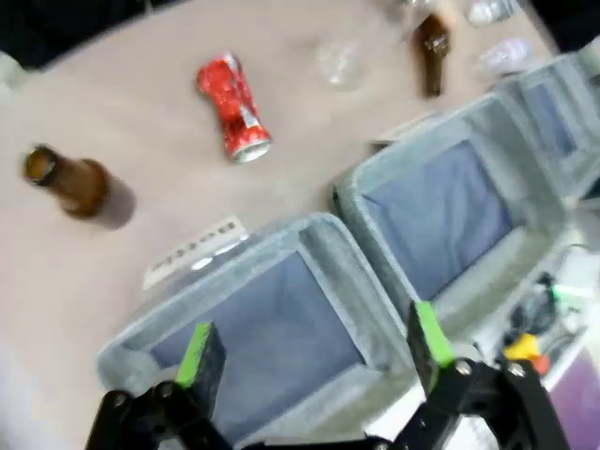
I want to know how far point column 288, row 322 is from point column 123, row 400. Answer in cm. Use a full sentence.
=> Measured in 3D, the distance from point column 288, row 322 to point column 123, row 400 is 30.1 cm.
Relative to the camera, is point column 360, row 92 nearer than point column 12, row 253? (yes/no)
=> no
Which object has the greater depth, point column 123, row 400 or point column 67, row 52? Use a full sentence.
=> Given point column 123, row 400 and point column 67, row 52, the farther one from the lens is point column 67, row 52.
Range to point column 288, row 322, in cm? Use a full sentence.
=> Seen from the camera, point column 288, row 322 lies at a depth of 38.0 cm.
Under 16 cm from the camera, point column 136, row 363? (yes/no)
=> no
